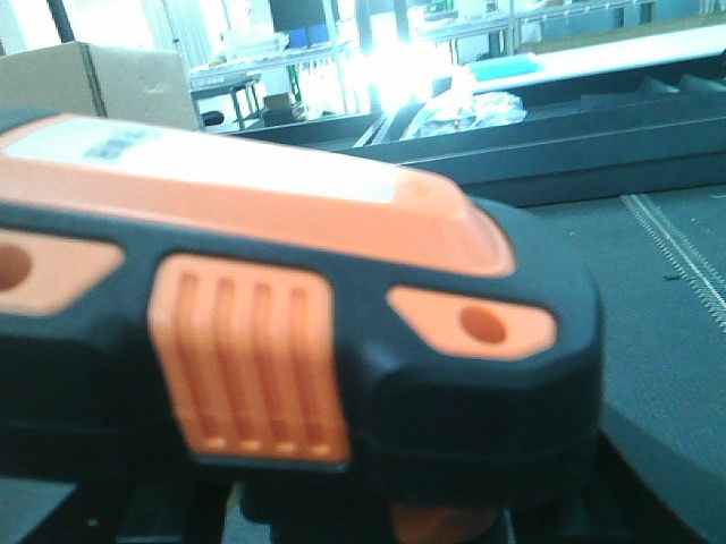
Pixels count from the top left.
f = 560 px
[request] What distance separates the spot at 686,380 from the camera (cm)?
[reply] 38.8
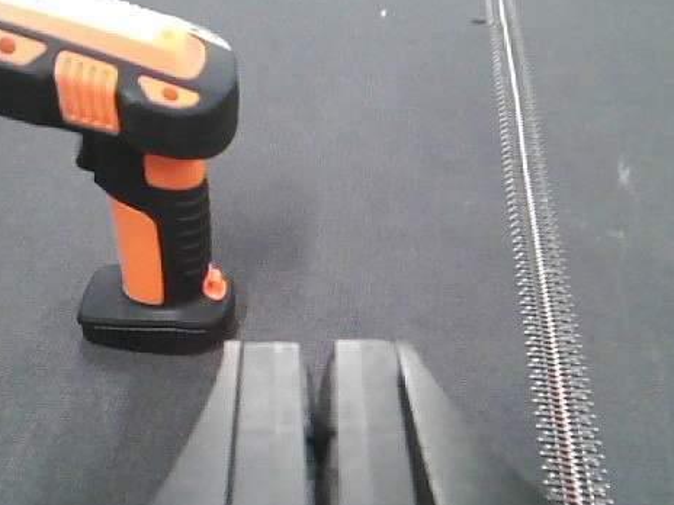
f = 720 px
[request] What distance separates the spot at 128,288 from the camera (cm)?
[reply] 36.0
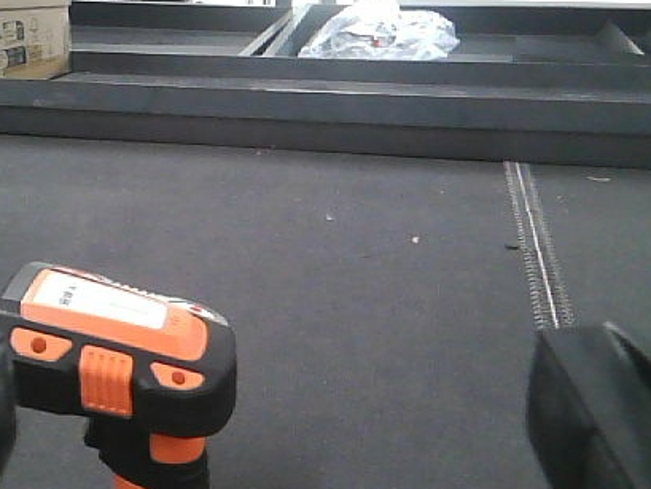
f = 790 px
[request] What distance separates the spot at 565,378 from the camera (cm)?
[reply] 10.5
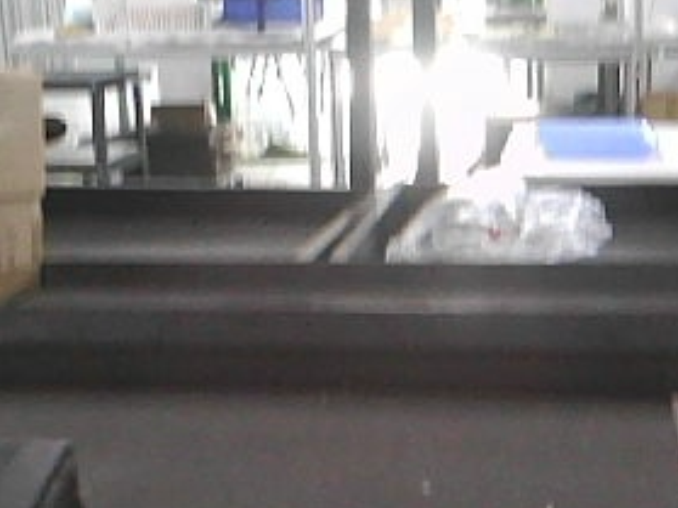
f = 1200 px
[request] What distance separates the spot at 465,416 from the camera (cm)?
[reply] 98.9
